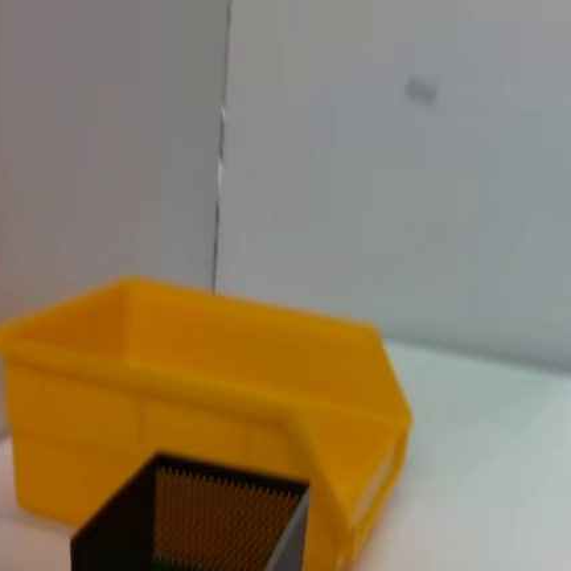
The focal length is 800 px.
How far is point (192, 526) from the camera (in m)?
0.365
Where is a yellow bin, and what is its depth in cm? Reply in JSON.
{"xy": [202, 395], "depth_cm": 40.9}
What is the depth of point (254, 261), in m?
0.865
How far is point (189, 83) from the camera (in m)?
0.750
